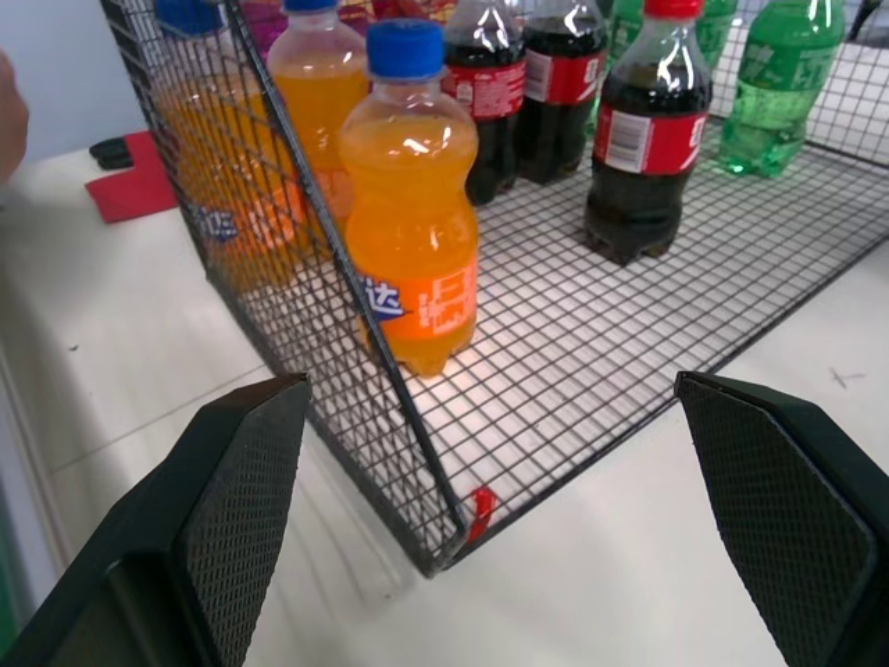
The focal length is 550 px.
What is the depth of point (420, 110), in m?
0.21
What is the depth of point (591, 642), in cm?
19.0
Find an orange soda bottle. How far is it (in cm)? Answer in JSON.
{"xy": [409, 142], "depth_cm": 21.3}
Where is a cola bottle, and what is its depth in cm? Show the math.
Position in the image: (659, 89)
Edges: (598, 117), (698, 141)
Apparent size = sqrt((698 - 598)^2 + (141 - 117)^2) = 103 px
Real size: about 5.7 cm
Distance from the camera = focal length * real size / apparent size = 550 * 5.7 / 103 = 30.4 cm
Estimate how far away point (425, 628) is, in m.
0.20
